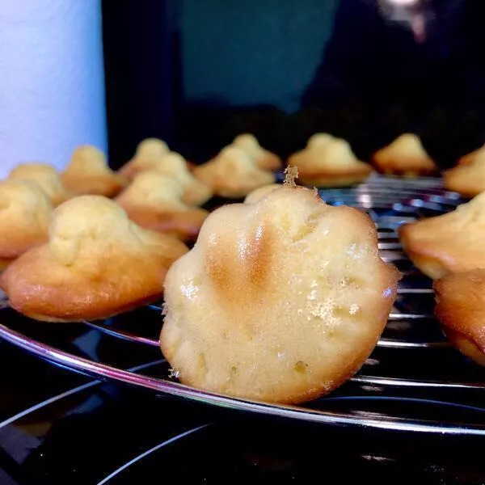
Query: To pick up the baked pastry at (276,298), how wide is it across? Round it. Don't use digits.
Result: Six centimetres
Query: Depth to the baked pastry at (276,298), please. Round it. Don't use digits.
Result: Twenty-three centimetres
